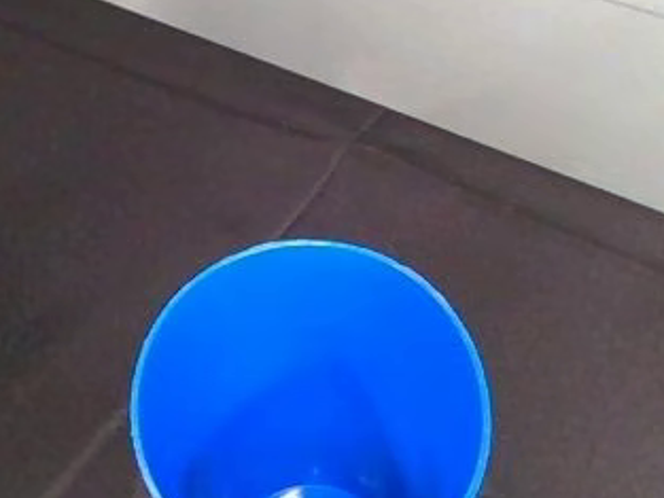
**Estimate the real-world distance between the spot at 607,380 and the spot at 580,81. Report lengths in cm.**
Roughly 40.1 cm.

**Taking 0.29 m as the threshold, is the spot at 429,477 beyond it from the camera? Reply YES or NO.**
NO.

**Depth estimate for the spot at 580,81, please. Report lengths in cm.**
Maybe 69.5 cm.

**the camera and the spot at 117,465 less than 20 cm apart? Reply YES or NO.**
NO.

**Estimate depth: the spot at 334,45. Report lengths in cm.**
Close to 81.2 cm.

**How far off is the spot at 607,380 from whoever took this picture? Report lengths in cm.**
It's roughly 35.4 cm from the lens.

